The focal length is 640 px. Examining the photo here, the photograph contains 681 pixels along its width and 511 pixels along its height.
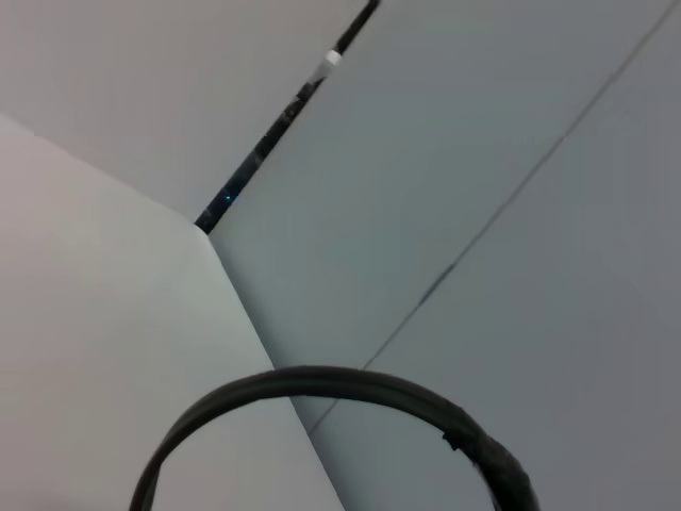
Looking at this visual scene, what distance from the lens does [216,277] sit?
0.768 m

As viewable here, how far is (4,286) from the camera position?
445 mm

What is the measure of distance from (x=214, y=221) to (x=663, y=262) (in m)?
0.623

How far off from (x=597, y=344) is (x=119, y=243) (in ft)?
1.497

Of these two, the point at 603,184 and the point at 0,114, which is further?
the point at 0,114

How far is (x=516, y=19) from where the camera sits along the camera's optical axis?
62.9 centimetres

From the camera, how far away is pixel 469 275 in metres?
0.545

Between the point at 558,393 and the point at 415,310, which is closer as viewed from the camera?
the point at 558,393

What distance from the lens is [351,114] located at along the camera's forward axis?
0.770 meters

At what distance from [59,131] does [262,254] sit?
0.270m

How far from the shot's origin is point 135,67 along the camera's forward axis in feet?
2.426

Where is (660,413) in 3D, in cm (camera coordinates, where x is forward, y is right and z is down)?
(39.6, 19.0, 9.5)

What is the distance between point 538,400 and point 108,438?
286mm

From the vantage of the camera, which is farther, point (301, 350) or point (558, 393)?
point (301, 350)

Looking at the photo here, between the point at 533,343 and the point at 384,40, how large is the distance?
17.93 inches

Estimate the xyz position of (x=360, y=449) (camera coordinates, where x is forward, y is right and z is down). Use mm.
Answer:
(550, 11, 164)

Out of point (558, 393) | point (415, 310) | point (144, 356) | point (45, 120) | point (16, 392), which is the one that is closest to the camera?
point (16, 392)

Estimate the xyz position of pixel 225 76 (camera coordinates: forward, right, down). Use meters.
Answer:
(0.782, -0.148, -0.219)

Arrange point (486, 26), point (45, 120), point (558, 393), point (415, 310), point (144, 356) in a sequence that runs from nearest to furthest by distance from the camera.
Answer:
point (558, 393) → point (144, 356) → point (415, 310) → point (486, 26) → point (45, 120)

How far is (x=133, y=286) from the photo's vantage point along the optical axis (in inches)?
23.13

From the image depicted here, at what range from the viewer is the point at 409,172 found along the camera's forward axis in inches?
25.71

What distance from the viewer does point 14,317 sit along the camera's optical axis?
42.4 centimetres

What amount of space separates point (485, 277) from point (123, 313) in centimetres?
30.0
